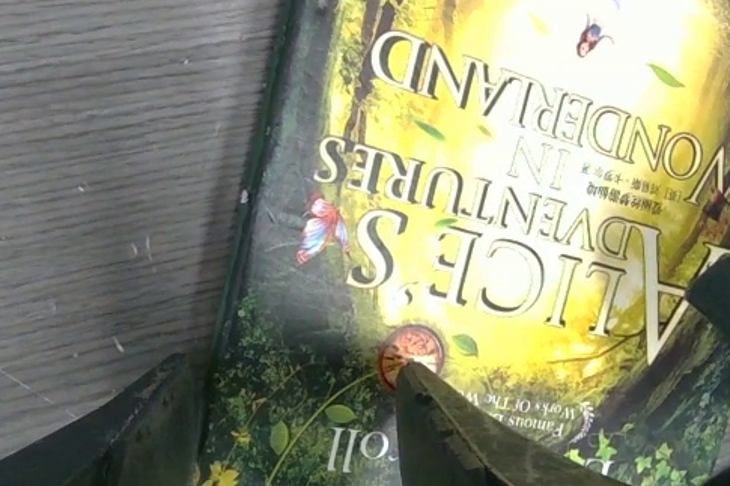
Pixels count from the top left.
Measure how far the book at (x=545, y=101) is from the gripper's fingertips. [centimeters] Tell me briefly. Measured from the fingertips, the book at (x=545, y=101) is 8.9 cm away.
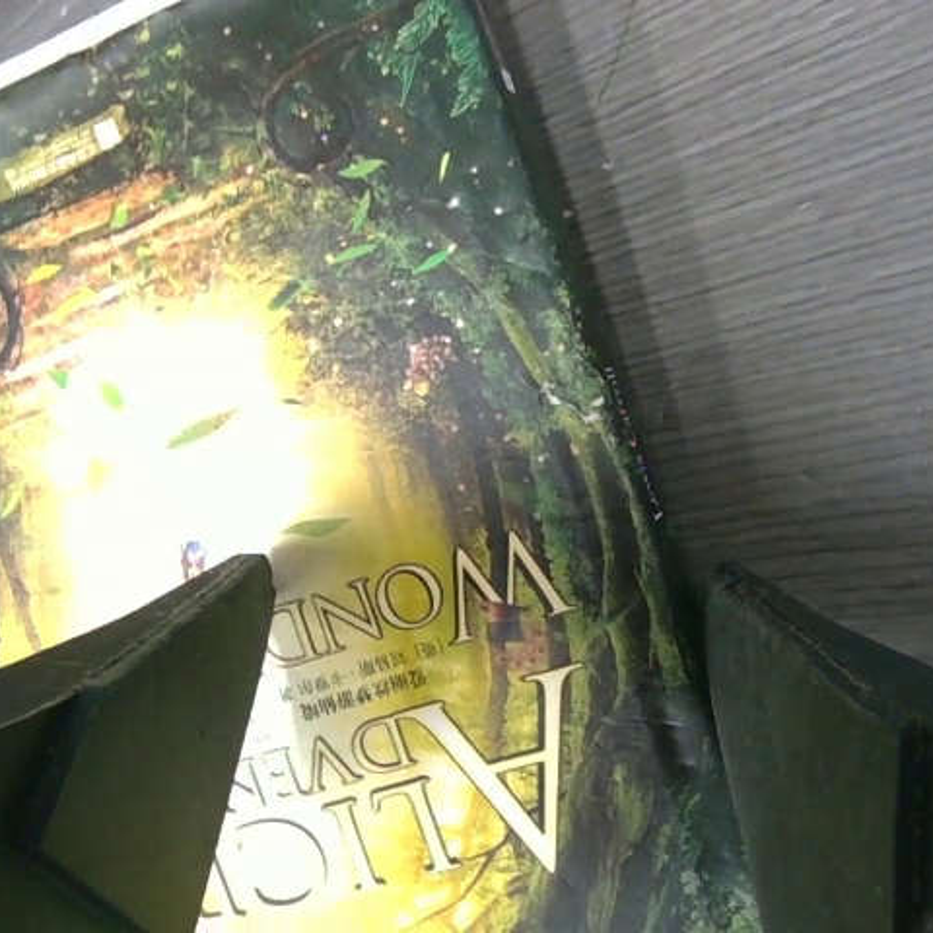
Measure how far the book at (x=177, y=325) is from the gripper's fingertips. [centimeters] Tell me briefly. Measured from the fingertips, the book at (x=177, y=325) is 7.1 cm away.
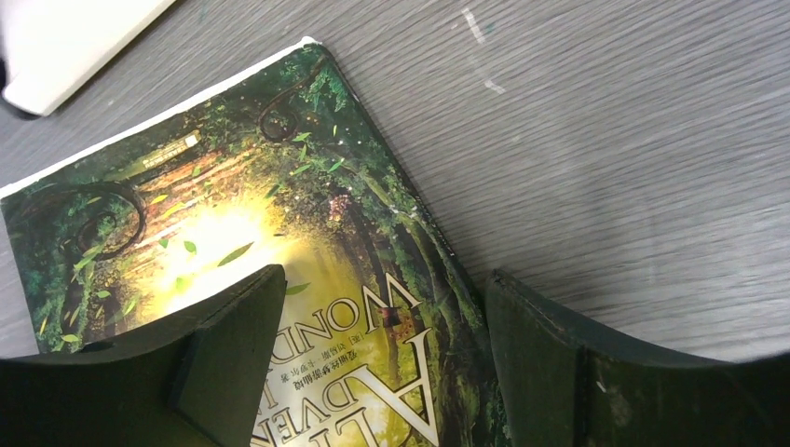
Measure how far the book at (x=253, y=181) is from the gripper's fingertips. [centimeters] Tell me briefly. Measured from the fingertips, the book at (x=253, y=181) is 6.4 cm away.
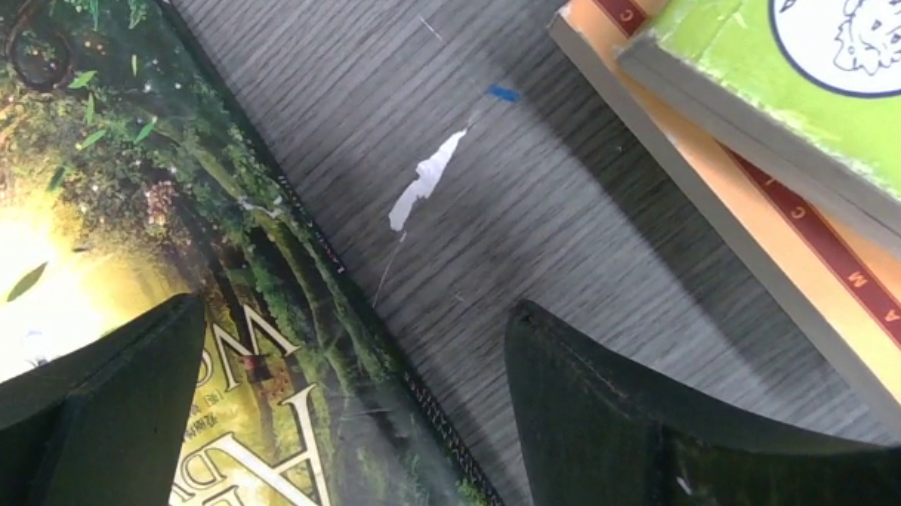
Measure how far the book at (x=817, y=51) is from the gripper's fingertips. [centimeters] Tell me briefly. Measured from the fingertips, the book at (x=817, y=51) is 10.1 cm away.
